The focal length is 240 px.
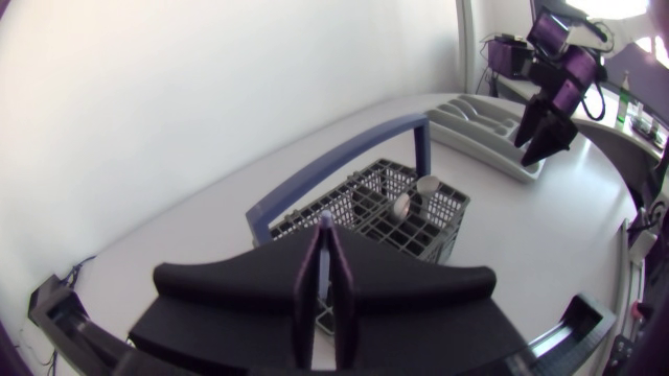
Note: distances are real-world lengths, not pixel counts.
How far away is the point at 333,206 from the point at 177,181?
19.38 inches

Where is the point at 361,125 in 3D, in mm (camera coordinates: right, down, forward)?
(113, -138, 720)

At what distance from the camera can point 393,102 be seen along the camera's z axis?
0.84 m

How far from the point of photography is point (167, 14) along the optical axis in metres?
0.38

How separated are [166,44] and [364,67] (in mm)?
637

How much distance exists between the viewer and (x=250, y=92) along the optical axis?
593 mm

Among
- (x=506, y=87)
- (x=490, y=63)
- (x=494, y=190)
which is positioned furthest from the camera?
(x=490, y=63)

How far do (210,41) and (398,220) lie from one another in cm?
57.3

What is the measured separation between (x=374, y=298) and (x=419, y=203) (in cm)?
24.7

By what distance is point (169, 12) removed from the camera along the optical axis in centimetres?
38.0

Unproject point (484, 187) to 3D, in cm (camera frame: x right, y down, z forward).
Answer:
(32.2, 3.4, 39.9)

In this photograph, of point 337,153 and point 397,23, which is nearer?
point 337,153

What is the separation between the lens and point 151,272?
1.206ft

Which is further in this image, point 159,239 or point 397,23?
point 397,23

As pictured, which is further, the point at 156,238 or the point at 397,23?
the point at 397,23

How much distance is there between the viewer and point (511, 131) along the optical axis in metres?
0.47

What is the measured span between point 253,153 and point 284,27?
14.72 inches

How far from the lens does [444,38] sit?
0.99 m

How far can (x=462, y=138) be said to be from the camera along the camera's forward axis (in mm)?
473

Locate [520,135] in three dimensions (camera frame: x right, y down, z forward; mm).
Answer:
(323, -58, 291)

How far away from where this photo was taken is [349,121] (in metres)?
0.76

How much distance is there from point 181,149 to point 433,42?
3.768 feet

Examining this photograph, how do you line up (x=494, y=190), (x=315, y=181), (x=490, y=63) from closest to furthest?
(x=315, y=181) → (x=494, y=190) → (x=490, y=63)
